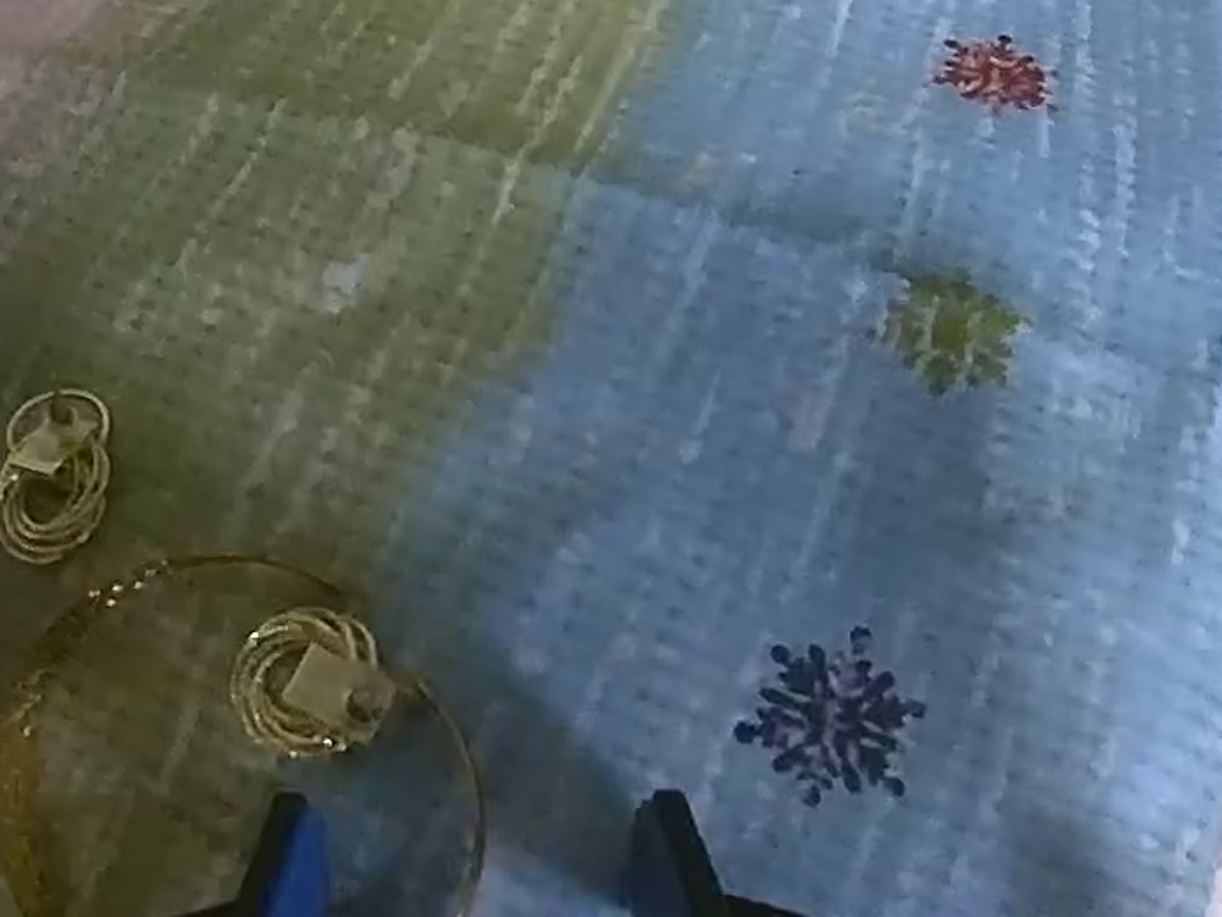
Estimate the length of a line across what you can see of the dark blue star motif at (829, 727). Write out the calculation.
True span ≈ 1.8 cm
Opposite edges: (821, 645), (836, 787)
Span in the image = √((836 - 821)² + (787 - 645)²) = 143 px
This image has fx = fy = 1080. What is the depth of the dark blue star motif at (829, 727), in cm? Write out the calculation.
Depth = focal length × true span / span in the image = 1080 × 1.8 / 143 = 13.6 cm
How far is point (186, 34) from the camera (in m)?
0.176
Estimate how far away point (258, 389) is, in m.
0.150
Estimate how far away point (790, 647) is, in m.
0.132
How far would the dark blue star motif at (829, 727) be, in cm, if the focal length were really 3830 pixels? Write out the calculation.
Depth = focal length × true span / span in the image = 3830 × 1.8 / 143 = 48.2 cm
